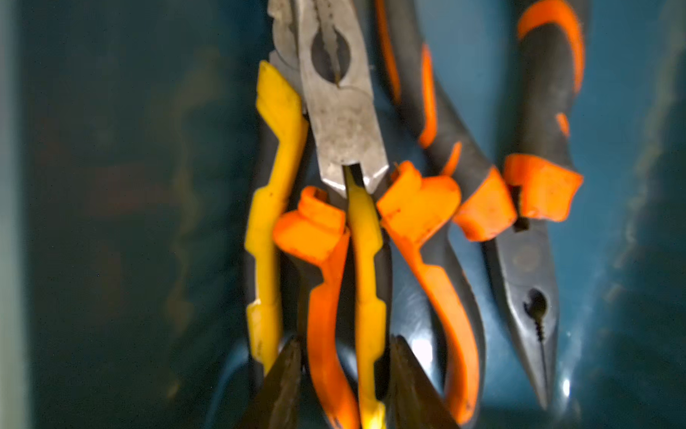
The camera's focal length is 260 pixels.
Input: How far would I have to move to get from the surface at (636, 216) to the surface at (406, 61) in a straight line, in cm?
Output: Estimated: 9.9 centimetres.
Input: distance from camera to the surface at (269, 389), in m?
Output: Maybe 0.071 metres.
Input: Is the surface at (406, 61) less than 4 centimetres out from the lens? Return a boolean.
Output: False
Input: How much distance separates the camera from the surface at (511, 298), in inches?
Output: It's roughly 3.5 inches from the lens.
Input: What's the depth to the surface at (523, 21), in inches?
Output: Close to 3.1 inches.
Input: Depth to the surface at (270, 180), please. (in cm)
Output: The surface at (270, 180) sits about 7.6 centimetres away.
